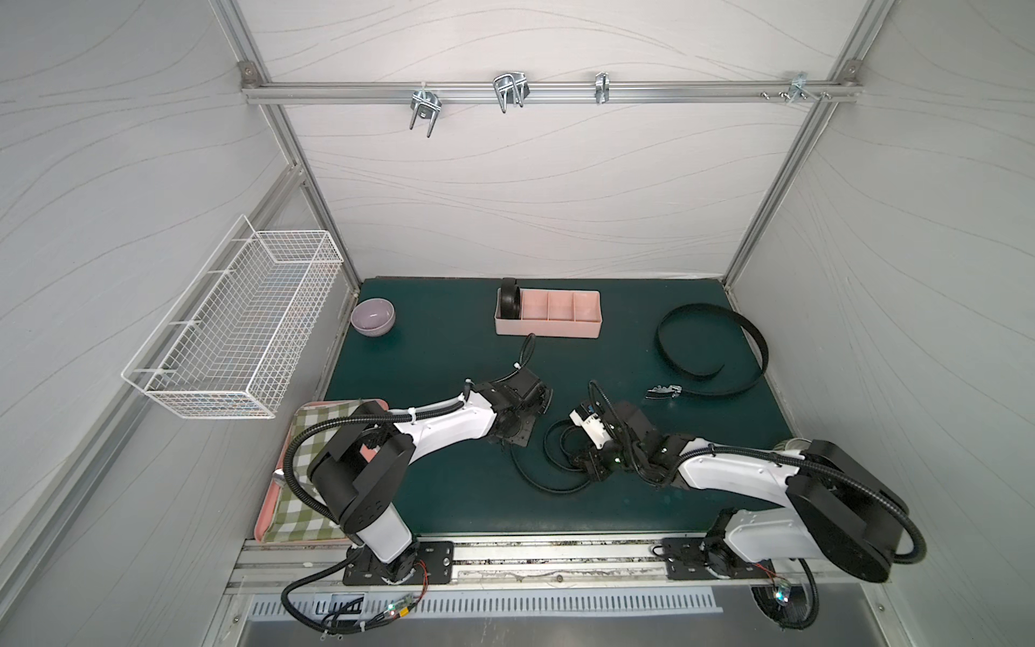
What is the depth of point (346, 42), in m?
0.776
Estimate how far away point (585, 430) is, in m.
0.787
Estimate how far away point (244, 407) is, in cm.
57.9
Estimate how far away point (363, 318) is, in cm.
109.2
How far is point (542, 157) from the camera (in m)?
0.954
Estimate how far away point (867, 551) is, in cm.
41.8
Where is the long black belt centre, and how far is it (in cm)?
(510, 298), 102.9 cm
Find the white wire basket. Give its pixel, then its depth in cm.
(236, 338), 70.1 cm
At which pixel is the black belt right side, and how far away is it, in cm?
(655, 391), 95.6 cm
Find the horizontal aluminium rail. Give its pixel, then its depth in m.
(250, 90), 0.778 m
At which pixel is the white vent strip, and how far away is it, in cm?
(426, 604), 71.2 cm
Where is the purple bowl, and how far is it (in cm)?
(372, 317), 109.9 cm
